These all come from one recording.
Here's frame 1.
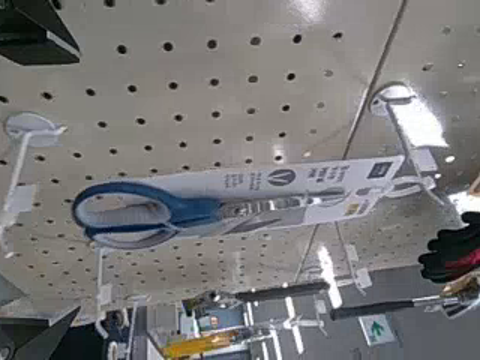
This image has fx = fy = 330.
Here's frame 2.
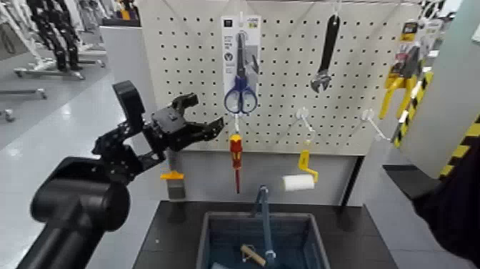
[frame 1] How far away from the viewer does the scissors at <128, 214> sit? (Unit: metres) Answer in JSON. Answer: {"estimate_m": 0.201}
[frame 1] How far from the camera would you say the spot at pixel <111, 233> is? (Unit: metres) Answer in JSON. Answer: {"estimate_m": 0.205}
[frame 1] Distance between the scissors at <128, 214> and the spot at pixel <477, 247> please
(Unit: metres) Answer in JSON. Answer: {"estimate_m": 0.375}
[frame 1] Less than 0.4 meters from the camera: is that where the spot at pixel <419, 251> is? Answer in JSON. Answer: {"estimate": false}
